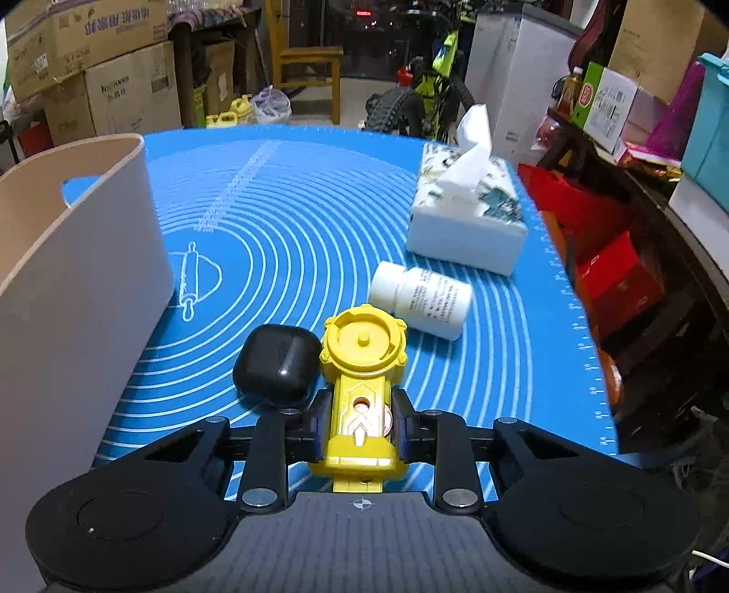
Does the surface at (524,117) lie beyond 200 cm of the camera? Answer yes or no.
no

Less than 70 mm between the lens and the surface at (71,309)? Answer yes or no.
no

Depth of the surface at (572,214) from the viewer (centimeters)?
77.5 cm

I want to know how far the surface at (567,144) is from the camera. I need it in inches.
32.9 in

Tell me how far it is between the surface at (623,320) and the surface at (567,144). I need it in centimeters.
61.2 cm

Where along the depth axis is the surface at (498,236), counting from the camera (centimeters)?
24.1 cm

